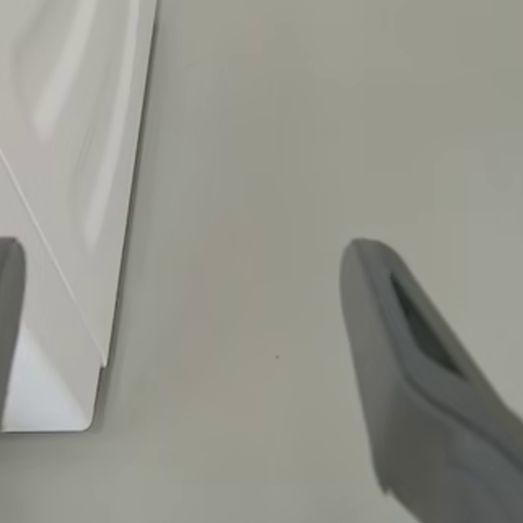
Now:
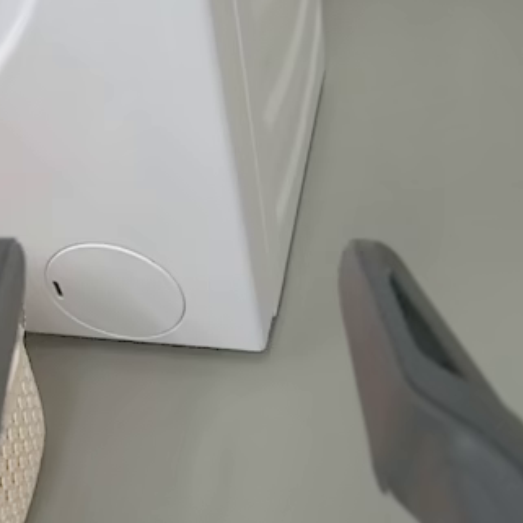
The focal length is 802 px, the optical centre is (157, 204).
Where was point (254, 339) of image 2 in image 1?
[68, 412]
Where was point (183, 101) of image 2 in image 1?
out of view
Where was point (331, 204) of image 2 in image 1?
[182, 184]
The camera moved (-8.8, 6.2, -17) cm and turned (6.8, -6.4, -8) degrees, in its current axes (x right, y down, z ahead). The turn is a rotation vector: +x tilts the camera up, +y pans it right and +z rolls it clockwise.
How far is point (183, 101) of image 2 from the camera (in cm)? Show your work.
Same point in image 1: out of view, so can't triangulate
Estimated depth ≈ 45.6 cm
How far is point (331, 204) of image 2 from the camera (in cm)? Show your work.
Same point in image 1: (182, 184)
Lens distortion: small
Corrected for the turn = (182, 184) rotated by (-6.8, 6.4, 8) degrees = (268, 290)
Disparity in y = 290 − 204 = 86 px
Pixels from centre = 290 − 204 = 86 px
Depth = (focal length × move down − pixels from centre × move ahead) / disparity = (802 × 6.2 − 86 × (-17)) / 86 = (4972.4 − (-1462)) / 86 = 6434.4 / 86 = 74.8 cm
